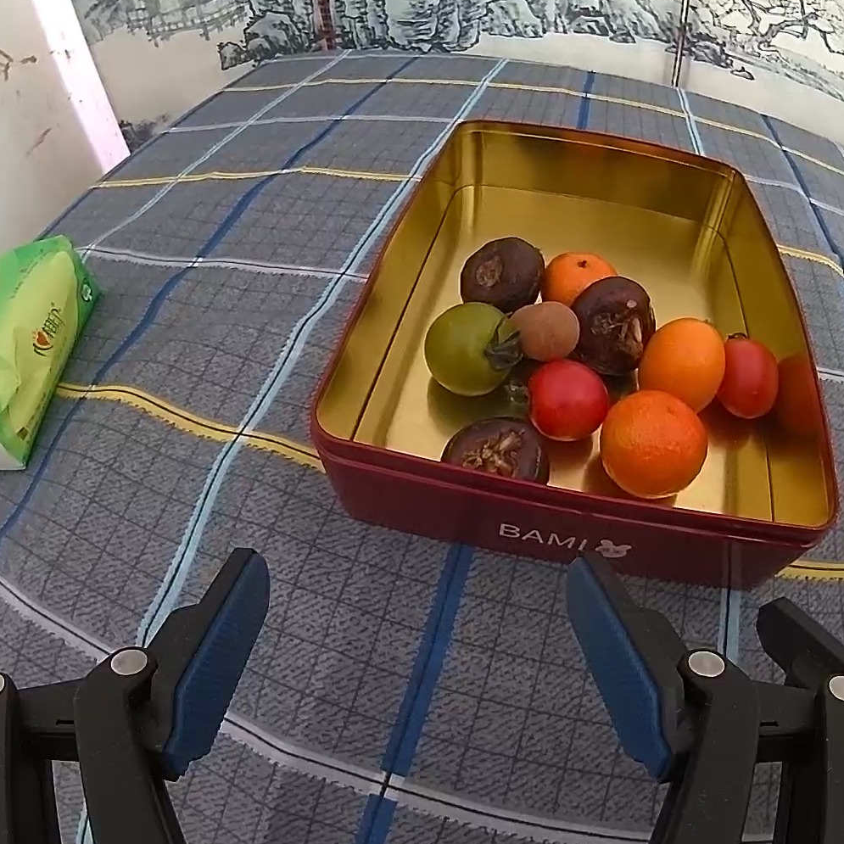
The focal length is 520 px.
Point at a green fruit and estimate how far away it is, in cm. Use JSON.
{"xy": [472, 344], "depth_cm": 19.4}
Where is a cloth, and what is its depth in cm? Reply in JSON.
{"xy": [415, 769], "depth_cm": 13.5}
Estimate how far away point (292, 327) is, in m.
0.247
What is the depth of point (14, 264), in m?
0.228
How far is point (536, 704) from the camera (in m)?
0.147
